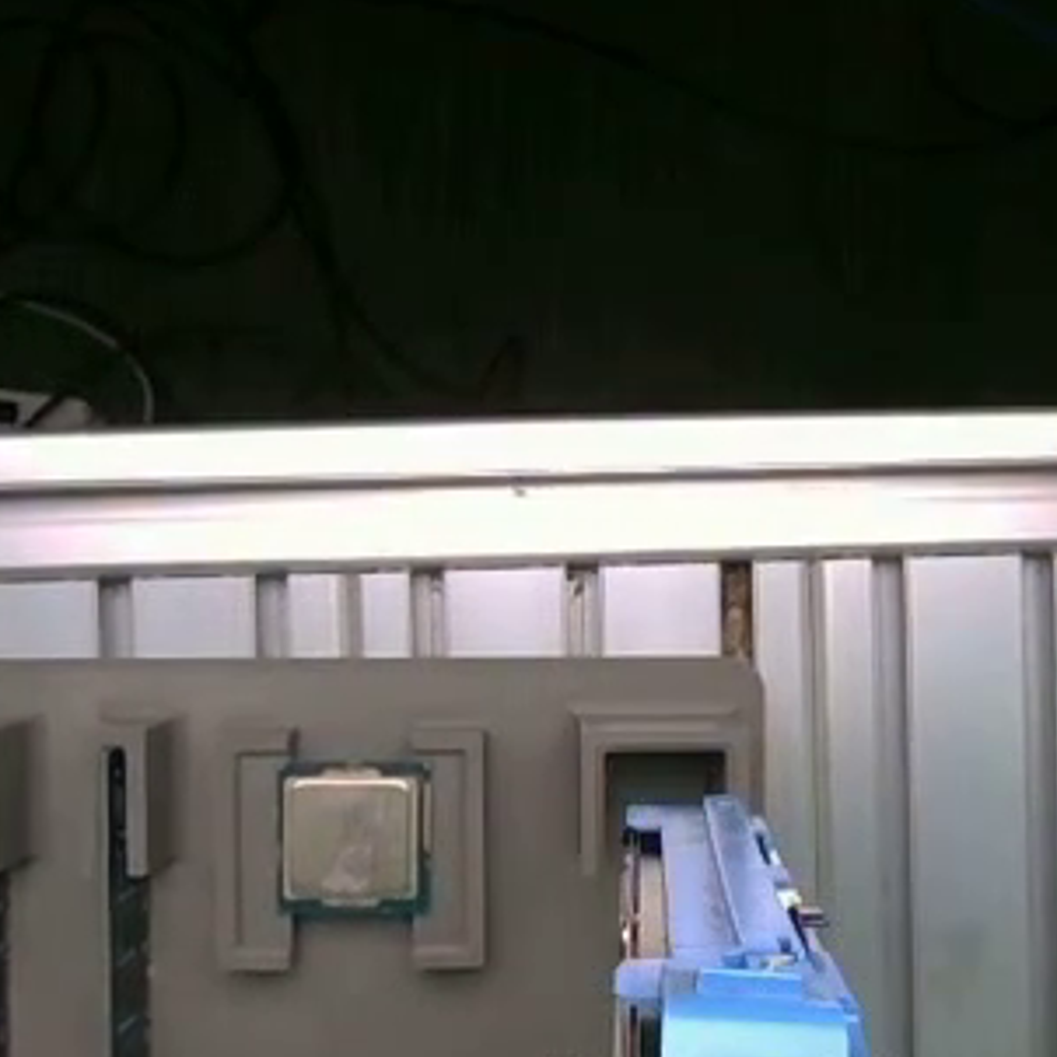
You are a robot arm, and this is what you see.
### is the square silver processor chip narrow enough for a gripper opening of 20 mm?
nope

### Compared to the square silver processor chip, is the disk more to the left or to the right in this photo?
right

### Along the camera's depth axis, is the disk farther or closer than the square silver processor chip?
closer

